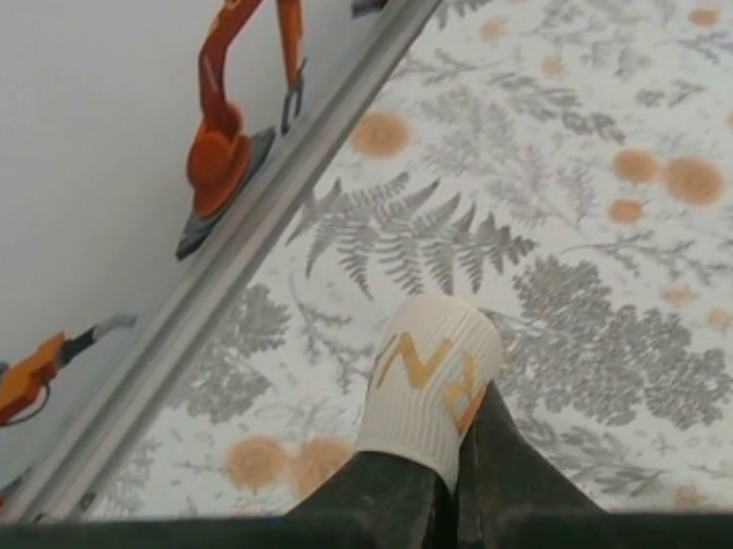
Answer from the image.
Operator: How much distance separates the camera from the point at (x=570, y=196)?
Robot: 523 millimetres
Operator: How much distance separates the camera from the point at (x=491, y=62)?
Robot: 590 millimetres
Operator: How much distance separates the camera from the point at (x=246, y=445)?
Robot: 453 millimetres
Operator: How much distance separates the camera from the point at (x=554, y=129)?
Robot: 553 millimetres
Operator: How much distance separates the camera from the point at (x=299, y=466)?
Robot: 445 millimetres
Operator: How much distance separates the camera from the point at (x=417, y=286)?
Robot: 496 millimetres
